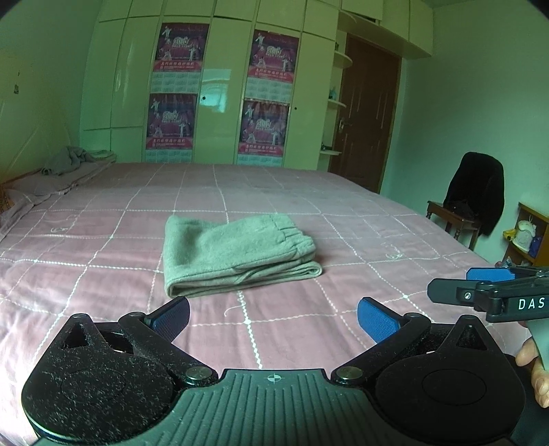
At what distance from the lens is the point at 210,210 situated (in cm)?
77.7

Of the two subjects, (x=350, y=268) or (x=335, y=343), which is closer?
(x=335, y=343)

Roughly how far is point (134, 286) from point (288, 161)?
85.66 inches

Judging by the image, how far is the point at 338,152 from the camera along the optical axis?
2832 mm

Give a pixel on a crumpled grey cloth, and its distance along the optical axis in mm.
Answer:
(69,161), 1080 mm

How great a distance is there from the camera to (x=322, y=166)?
2888mm

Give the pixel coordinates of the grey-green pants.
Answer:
(237, 254)

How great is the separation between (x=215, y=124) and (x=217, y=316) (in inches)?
78.76

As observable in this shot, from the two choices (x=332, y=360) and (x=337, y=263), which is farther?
(x=337, y=263)

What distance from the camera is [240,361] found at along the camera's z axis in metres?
0.322

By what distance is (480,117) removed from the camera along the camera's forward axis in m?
2.049

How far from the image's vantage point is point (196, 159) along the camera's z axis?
6.753ft

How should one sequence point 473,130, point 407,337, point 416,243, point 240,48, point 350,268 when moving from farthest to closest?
point 473,130 → point 240,48 → point 416,243 → point 350,268 → point 407,337

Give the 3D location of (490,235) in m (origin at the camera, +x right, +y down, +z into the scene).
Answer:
(2.282, -0.079, 2.080)

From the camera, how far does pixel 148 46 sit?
1.437 m

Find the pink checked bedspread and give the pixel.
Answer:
(103, 261)

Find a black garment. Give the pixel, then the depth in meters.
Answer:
(477, 199), 2.056 meters

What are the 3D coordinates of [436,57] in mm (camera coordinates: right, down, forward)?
(2208, -2582, 2360)

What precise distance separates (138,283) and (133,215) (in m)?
0.339

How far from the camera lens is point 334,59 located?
2.182m

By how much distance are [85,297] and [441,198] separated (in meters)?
3.396
